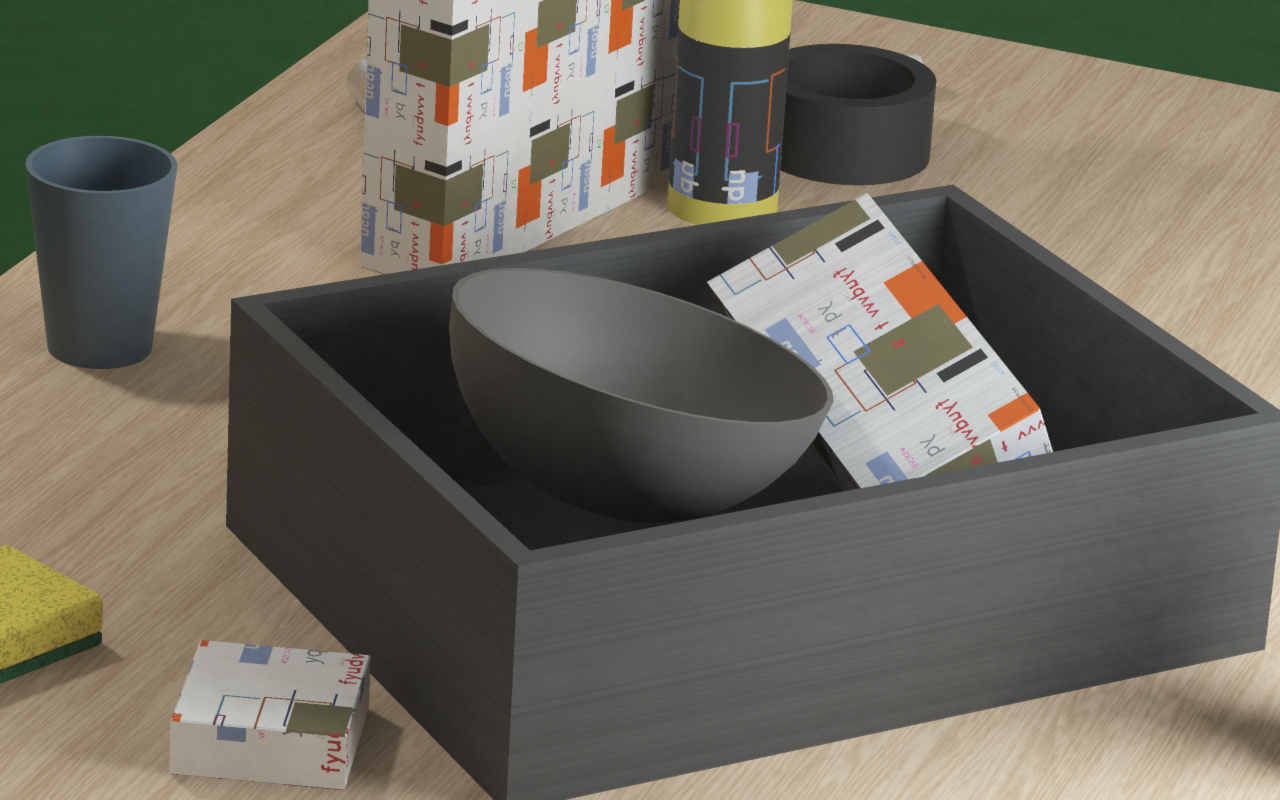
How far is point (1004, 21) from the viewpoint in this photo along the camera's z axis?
5.66 m

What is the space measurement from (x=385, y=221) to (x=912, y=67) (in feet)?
1.22

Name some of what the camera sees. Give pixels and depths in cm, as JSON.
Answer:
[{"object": "box", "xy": [883, 352], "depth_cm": 232.0}, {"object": "cup", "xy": [100, 245], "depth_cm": 249.8}]

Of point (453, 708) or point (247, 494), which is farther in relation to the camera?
point (247, 494)

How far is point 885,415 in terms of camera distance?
7.527ft

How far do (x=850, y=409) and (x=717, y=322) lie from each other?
0.279 ft

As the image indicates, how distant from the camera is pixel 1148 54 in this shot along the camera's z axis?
559.1cm

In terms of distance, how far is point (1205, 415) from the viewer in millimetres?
2317

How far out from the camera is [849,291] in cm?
235.0

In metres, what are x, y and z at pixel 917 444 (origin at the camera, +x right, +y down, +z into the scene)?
(0.128, 0.021, 2.278)

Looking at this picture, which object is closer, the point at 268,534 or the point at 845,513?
the point at 845,513

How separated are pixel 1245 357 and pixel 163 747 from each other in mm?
719

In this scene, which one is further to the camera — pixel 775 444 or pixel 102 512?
pixel 102 512

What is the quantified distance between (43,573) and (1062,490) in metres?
0.47

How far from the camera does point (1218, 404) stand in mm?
2306

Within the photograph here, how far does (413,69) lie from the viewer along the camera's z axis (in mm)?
2607

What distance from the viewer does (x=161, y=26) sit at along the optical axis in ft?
18.04

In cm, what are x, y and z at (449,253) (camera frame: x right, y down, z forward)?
(-10.2, -7.8, 264.1)
